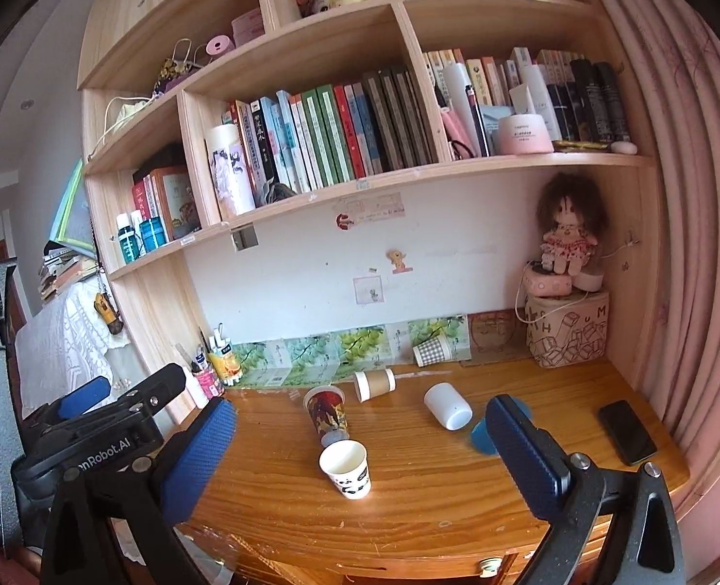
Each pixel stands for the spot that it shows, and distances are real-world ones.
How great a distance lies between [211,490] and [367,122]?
0.76 metres

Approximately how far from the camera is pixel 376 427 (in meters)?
0.56

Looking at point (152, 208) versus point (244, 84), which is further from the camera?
point (152, 208)

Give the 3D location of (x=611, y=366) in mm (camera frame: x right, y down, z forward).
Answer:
(577, 159, 491)

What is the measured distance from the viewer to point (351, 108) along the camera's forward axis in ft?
1.58

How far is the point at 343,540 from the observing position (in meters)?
0.32

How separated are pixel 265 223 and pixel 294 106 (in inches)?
13.11

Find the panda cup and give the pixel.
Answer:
[345, 469]

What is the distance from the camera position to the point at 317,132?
49.8 cm

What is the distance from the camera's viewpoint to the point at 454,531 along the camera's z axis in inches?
11.77

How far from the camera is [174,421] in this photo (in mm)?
678

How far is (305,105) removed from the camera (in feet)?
1.58

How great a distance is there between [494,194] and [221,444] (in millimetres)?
691

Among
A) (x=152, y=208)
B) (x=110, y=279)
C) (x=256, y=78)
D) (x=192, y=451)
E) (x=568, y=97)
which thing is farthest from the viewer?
(x=152, y=208)

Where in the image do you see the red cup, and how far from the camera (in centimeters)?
(326, 414), 53.3 centimeters

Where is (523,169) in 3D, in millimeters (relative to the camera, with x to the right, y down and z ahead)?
(372, -288, 575)

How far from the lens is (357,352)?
0.81 meters

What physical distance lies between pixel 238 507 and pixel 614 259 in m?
0.89
